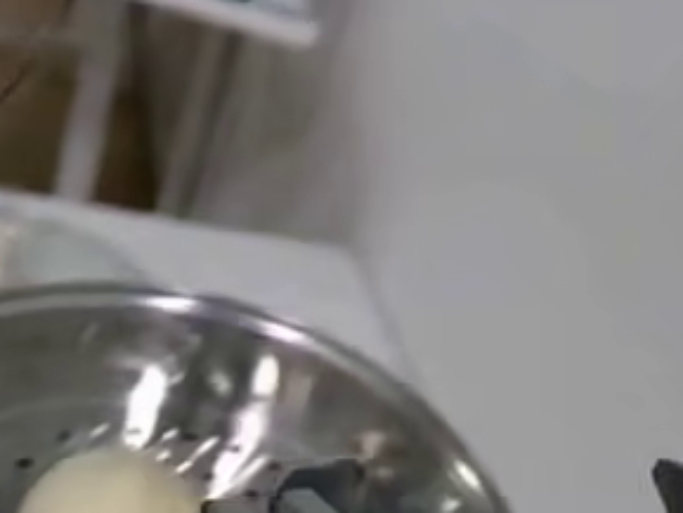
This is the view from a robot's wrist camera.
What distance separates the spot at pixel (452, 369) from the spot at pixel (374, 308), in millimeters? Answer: 154 millimeters
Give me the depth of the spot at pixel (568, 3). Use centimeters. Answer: 64.4 centimeters
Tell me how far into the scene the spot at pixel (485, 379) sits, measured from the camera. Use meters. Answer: 0.671 meters
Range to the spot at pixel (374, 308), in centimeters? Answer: 85.4 centimeters
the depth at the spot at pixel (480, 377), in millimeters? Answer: 680 millimeters
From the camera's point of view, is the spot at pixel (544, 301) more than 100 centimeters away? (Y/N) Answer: N
